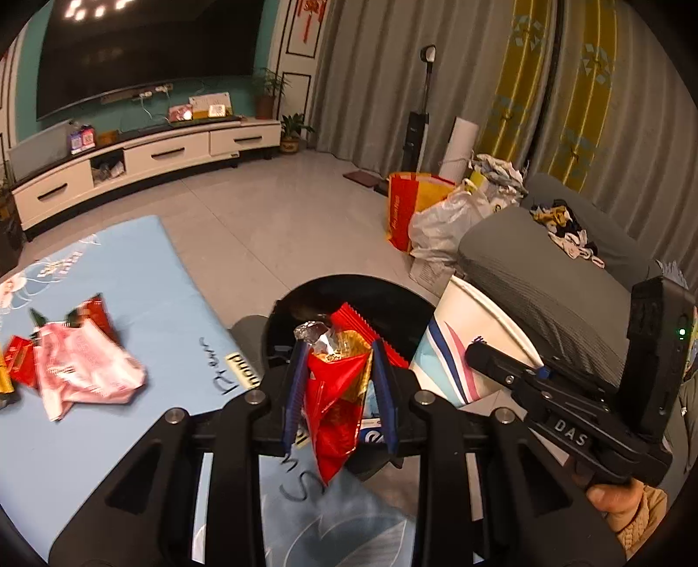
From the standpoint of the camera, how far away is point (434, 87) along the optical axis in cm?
142.6

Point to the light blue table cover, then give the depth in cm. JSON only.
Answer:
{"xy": [173, 269], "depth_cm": 30.6}

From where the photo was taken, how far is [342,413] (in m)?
0.10

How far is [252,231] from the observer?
1.17m

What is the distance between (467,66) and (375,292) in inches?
73.05

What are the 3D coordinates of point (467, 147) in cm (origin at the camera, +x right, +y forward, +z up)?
(78.2, 134.5, 80.3)

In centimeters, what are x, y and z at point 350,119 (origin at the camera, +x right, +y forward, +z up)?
(11.7, 206.7, 142.3)

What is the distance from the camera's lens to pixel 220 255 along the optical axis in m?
1.01

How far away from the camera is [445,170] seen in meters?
1.49

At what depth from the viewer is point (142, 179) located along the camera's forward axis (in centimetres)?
129.4

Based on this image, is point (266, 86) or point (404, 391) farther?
point (266, 86)

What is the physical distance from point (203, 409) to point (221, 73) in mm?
2143

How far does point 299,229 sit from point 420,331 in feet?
3.25

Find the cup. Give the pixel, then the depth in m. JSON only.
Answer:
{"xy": [463, 332], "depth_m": 0.168}

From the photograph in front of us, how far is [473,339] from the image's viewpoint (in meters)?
0.16

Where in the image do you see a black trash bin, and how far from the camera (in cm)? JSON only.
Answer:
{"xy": [371, 292], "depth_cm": 36.0}

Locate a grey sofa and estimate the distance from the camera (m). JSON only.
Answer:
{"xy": [544, 261], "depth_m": 0.595}

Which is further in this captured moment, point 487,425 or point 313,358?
point 313,358

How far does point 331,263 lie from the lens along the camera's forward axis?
1077mm

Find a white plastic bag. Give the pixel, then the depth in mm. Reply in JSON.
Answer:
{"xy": [444, 221], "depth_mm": 870}

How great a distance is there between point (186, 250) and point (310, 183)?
1015mm

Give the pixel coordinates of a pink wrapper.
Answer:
(86, 370)

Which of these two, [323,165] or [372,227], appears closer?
[372,227]
